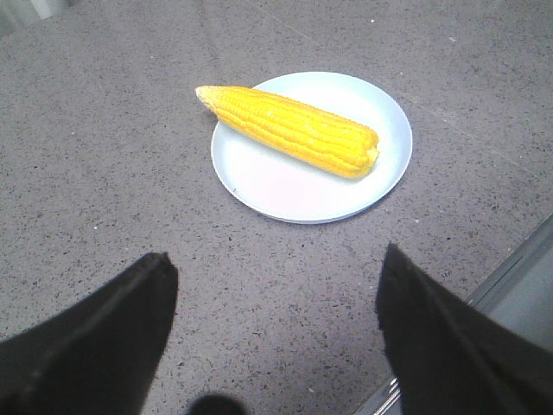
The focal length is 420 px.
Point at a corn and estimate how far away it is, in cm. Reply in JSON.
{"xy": [320, 137], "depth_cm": 35.2}
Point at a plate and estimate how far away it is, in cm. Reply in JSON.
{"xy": [281, 186], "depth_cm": 37.9}
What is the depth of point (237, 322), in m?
0.313
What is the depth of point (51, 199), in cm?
40.2
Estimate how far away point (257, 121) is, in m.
0.372
